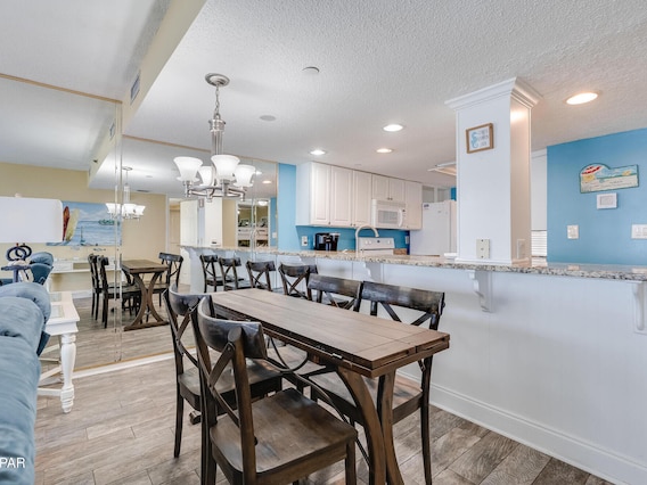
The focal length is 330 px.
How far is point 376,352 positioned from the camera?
1.17 meters

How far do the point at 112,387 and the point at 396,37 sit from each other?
3.08 m

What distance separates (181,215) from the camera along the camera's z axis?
4.12m

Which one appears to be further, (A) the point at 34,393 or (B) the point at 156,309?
(B) the point at 156,309

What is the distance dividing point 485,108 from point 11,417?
270 cm

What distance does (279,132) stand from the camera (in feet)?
10.2

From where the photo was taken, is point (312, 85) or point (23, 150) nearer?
point (312, 85)

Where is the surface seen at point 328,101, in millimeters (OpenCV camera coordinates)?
(33, -1036, 2423)

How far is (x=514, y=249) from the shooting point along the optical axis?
7.14 ft

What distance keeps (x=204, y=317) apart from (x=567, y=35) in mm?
2132

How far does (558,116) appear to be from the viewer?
9.07 ft

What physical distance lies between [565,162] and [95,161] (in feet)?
16.0

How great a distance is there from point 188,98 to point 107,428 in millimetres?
2221

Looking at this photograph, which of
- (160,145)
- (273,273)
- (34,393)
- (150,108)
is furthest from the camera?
(273,273)

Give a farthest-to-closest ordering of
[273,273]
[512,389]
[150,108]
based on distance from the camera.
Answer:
[273,273] → [150,108] → [512,389]

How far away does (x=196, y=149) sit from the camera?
3.64m

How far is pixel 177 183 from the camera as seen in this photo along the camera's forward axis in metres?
4.13

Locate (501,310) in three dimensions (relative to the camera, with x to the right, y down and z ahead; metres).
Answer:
(1.10, 0.42, 2.10)

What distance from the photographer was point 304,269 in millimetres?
2693

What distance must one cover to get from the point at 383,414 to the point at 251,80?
200 centimetres

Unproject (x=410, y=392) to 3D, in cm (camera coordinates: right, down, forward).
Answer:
(41, 71, 158)

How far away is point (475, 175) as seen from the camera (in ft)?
7.55

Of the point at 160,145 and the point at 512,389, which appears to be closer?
the point at 512,389
